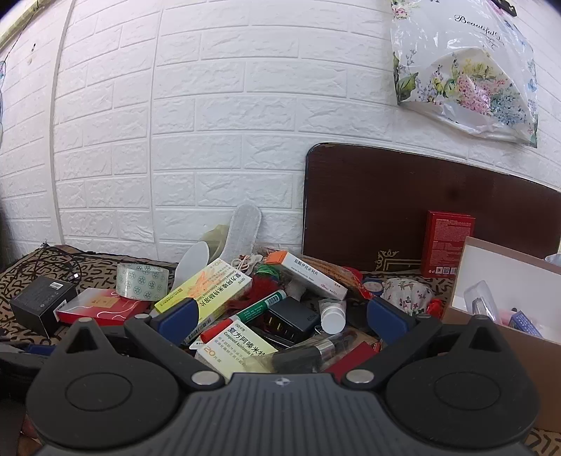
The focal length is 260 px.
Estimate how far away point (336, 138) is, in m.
0.425
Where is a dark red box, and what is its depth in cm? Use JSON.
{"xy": [447, 232], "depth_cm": 41.4}
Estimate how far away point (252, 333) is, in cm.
25.5
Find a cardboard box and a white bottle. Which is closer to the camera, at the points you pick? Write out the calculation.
Cardboard box: at (505, 271), depth ≈ 30.7 cm
White bottle: at (332, 309), depth ≈ 27.5 cm
Compare the depths: 27.5 < 30.7
Closer: white bottle
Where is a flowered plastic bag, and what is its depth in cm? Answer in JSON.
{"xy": [464, 68], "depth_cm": 31.5}
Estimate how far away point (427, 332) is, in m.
0.074
